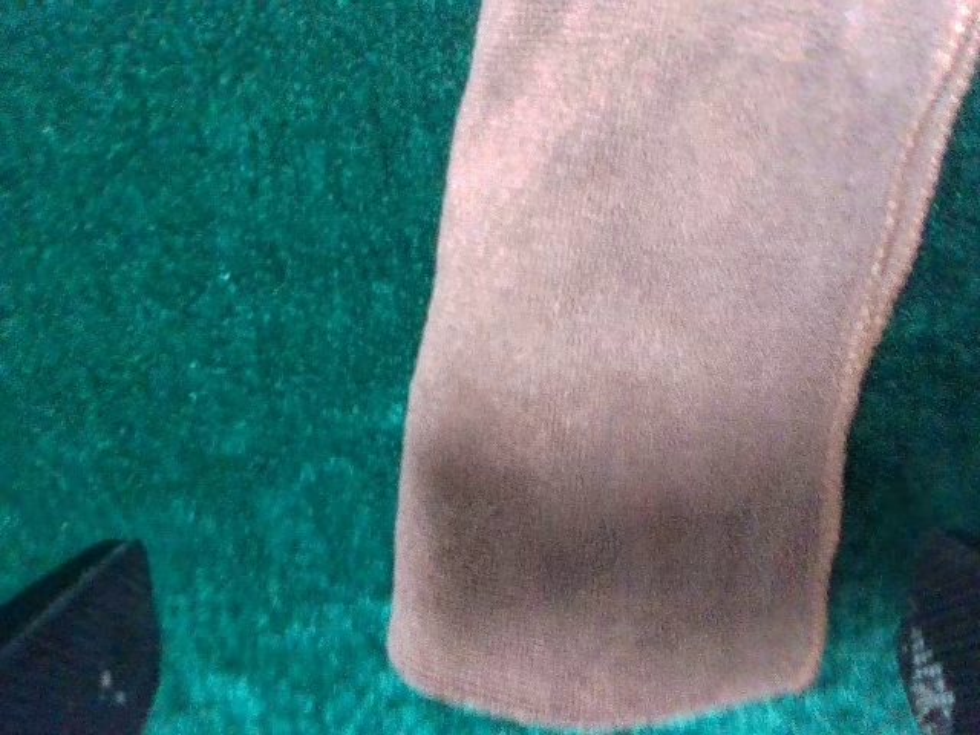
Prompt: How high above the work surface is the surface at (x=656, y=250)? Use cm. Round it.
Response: 3 cm

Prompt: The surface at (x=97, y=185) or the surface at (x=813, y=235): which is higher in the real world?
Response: the surface at (x=813, y=235)

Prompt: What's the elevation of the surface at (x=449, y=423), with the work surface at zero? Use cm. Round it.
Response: 3 cm

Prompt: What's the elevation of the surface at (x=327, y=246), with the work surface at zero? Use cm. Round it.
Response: 0 cm

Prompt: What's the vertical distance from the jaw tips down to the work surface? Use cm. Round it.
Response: 9 cm

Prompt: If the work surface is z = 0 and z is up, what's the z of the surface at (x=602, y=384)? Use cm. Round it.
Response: 3 cm

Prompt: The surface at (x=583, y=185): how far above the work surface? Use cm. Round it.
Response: 3 cm

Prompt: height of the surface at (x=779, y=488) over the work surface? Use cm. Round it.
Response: 2 cm

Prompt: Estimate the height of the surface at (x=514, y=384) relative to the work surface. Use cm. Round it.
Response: 3 cm

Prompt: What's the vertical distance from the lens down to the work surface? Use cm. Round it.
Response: 20 cm

